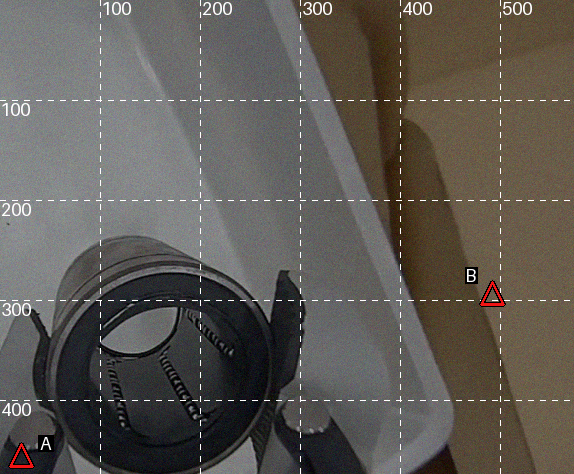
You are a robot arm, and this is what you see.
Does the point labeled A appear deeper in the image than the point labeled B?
No.
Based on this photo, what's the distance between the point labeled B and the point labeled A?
Roughly 23.1 cm.
